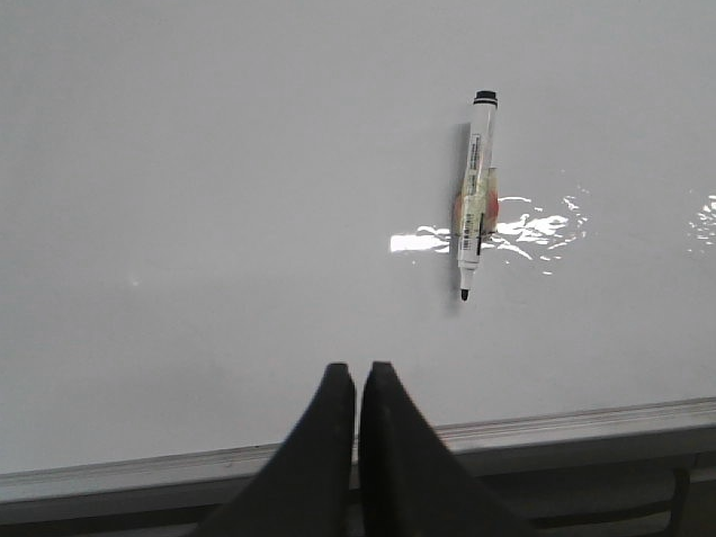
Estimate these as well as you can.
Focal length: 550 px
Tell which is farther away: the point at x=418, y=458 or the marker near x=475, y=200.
marker near x=475, y=200

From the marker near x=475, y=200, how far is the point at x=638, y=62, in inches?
6.1

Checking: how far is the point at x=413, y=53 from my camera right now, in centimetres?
38.0

